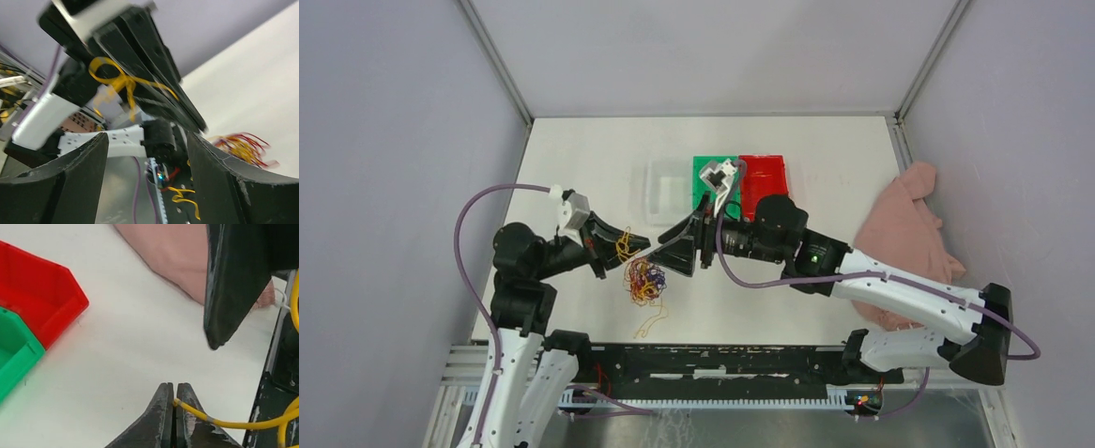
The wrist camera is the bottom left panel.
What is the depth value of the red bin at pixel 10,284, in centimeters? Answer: The z-distance from the camera to the red bin at pixel 10,284 is 61.1 centimeters.
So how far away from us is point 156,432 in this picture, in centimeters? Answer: The z-distance from the camera to point 156,432 is 8.8 centimeters.
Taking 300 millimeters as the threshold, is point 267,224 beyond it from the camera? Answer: no
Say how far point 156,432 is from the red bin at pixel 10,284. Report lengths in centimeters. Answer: A string stretched from point 156,432 to the red bin at pixel 10,284 would measure 58.1 centimeters.
